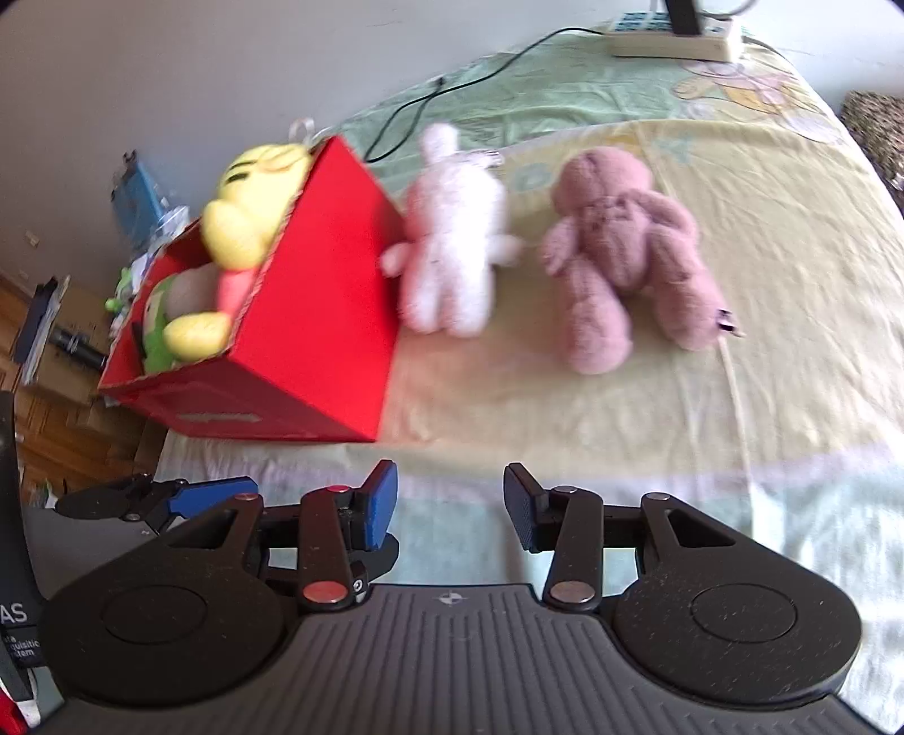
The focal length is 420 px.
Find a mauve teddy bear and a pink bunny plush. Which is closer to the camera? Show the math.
Mauve teddy bear: pixel (621, 249), depth ≈ 21.6 cm
Pink bunny plush: pixel (452, 238), depth ≈ 27.2 cm
Depths: 21.6 < 27.2
Closer to the camera: mauve teddy bear
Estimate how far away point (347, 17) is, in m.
0.476
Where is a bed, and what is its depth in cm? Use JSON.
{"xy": [762, 238], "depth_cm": 21.3}
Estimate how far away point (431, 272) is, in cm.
27.6
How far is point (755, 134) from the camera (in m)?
0.241
